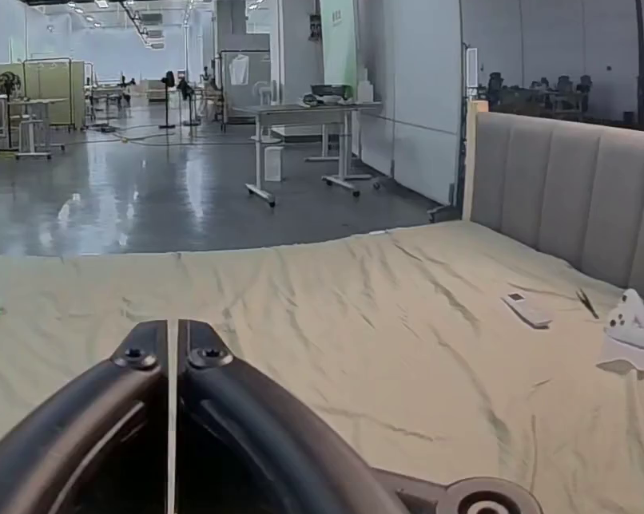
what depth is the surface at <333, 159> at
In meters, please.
5.12
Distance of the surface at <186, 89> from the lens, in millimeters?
6572
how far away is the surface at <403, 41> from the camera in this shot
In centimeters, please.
353
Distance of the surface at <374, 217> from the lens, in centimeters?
325
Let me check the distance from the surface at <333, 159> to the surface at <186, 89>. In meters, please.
3.07
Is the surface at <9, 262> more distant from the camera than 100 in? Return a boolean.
false
